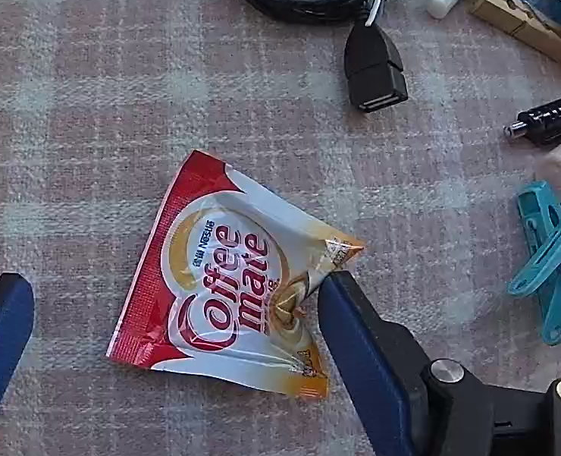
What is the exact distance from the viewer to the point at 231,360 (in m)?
0.119

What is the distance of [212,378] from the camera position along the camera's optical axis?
0.117m

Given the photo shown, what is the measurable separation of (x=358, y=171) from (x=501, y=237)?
0.206 feet

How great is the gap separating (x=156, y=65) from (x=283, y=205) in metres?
0.057

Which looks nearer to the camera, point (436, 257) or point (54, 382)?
point (54, 382)

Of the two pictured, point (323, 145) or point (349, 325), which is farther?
point (323, 145)

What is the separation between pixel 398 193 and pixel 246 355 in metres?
0.070

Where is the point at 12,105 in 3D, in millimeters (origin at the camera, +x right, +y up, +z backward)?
(-79, 35, -118)

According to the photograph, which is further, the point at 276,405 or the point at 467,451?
the point at 276,405

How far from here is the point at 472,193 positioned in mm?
156

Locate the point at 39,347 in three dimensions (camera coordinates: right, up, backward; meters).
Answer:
(-0.064, -0.035, -0.114)

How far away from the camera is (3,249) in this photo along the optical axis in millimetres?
114

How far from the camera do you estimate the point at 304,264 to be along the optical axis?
127mm

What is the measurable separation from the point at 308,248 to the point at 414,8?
0.104 m

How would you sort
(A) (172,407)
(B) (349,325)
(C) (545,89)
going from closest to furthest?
(B) (349,325), (A) (172,407), (C) (545,89)

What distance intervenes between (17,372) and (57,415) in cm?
1.7

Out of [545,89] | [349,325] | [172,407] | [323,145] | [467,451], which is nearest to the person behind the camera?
[467,451]

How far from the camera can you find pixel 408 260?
14.6cm

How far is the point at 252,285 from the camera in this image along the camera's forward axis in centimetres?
12.3

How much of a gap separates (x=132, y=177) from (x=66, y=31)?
53 mm

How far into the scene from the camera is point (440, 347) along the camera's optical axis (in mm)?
146

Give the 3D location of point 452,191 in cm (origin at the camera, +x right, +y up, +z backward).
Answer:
(6.0, 1.1, -15.4)

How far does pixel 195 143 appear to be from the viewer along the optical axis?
0.132m
